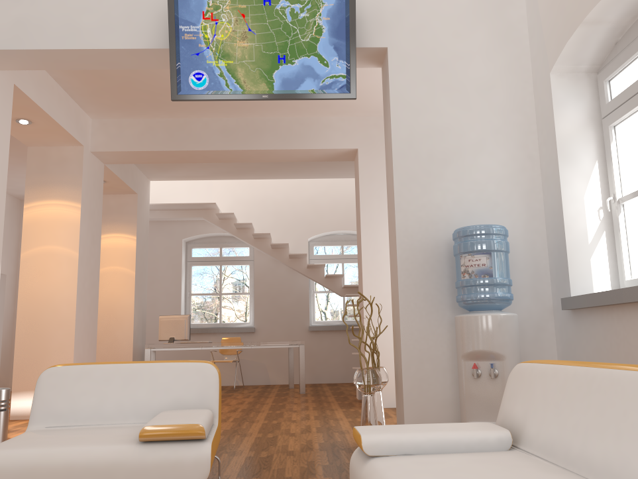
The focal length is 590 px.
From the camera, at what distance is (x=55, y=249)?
255 inches

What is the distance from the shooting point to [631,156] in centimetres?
416

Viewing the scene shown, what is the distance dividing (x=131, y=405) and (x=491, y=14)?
3874 millimetres

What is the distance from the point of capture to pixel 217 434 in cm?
285

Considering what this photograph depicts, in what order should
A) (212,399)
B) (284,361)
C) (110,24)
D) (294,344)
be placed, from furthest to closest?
(284,361)
(294,344)
(110,24)
(212,399)

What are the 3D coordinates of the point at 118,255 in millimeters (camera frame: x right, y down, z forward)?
(-2979, 236, 8721)

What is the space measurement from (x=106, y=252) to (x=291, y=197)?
3.58m

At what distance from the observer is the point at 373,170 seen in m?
6.95

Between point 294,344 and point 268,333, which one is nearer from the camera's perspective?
point 294,344

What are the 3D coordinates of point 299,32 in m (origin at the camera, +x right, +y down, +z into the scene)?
(-0.14, -1.54, 4.38)

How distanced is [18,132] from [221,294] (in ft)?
17.5

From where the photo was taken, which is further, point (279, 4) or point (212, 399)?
point (279, 4)

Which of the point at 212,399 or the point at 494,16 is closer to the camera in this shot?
the point at 212,399

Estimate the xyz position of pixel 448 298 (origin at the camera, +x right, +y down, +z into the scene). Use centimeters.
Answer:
(94, 43, 426)

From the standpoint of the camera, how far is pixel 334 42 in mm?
4390

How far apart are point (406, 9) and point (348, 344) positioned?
22.7 feet

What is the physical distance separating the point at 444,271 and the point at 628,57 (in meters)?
1.85

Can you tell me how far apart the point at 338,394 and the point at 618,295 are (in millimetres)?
5468

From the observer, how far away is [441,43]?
4.59 m

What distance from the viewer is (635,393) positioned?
151 centimetres

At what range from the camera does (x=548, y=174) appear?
430cm

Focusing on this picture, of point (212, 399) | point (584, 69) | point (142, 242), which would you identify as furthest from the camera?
point (142, 242)

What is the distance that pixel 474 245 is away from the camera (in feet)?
12.8
